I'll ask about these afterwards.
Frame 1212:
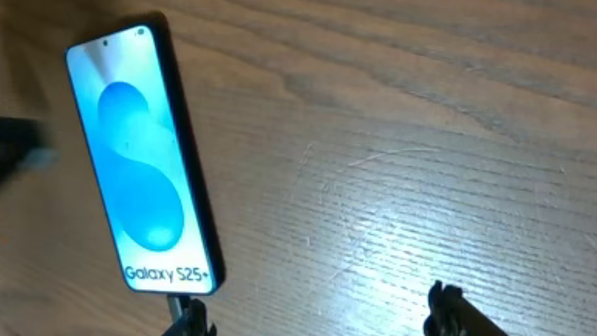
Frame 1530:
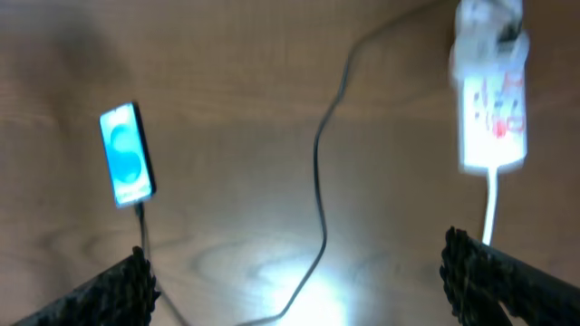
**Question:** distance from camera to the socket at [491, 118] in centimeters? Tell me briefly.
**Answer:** 33.9 cm.

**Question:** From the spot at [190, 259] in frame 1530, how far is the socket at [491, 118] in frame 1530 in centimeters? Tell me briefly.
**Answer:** Looks like 44.8 cm.

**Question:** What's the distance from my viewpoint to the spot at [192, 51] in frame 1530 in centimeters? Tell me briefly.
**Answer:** Around 46.6 cm.

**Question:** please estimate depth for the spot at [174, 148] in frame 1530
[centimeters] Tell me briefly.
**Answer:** 46.5 cm or so.

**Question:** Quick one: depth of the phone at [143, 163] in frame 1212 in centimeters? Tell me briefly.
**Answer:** Roughly 29.0 cm.

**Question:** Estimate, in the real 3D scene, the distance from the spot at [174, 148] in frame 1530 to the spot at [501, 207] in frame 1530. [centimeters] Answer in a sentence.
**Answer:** That's roughly 45.9 cm.

